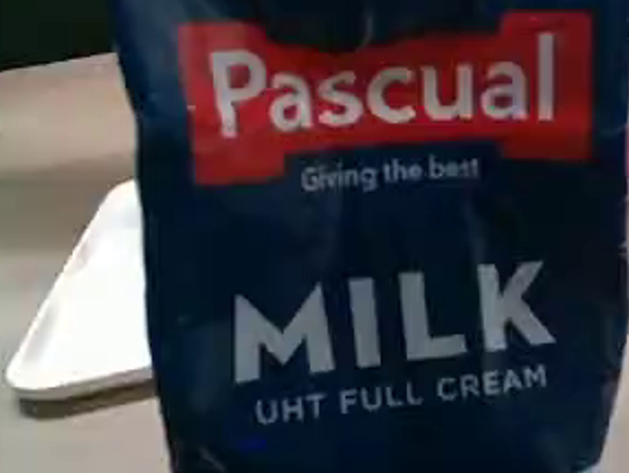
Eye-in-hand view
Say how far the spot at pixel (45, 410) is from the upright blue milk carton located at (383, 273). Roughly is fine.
Around 43 cm, point to point.
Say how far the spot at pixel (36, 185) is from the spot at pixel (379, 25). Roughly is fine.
Around 90 cm, point to point.
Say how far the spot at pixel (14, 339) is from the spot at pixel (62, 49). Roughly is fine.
Around 129 cm, point to point.
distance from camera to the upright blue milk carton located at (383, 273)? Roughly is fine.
The upright blue milk carton located at (383, 273) sits about 10 cm away.
